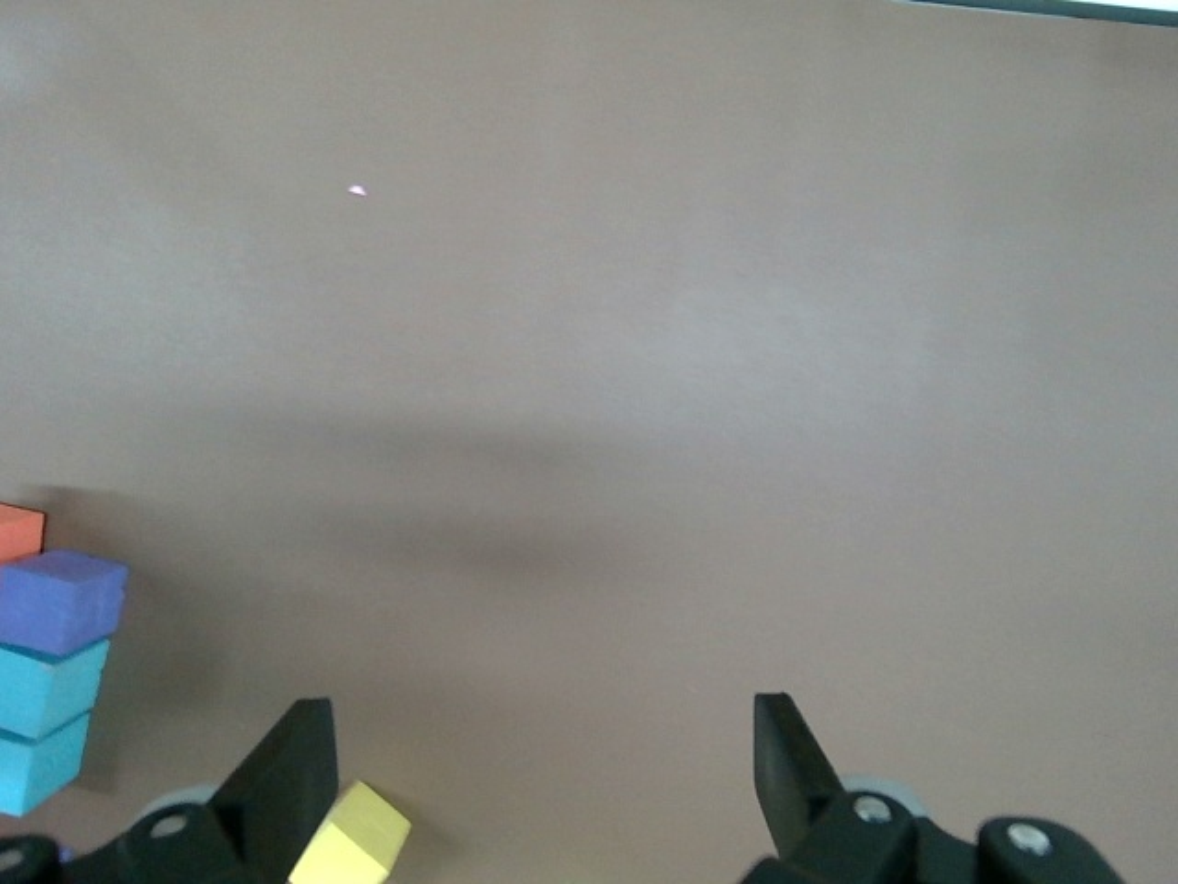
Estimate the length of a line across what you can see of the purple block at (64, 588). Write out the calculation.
True size ≈ 8.4 cm
Edge pixels: (64, 551), (64, 654)
Size in the image = 654 - 551 = 103 px
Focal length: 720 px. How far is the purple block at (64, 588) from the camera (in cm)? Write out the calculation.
Distance from the camera = focal length × true size / size in the image = 720 × 8.4 / 103 = 58.7 cm
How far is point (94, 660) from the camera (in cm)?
58.1
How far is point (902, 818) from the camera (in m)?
0.10
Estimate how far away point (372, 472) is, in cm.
57.3
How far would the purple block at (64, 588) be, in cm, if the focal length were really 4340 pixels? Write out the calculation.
Distance from the camera = focal length × true size / size in the image = 4340 × 8.4 / 103 = 353.9 cm
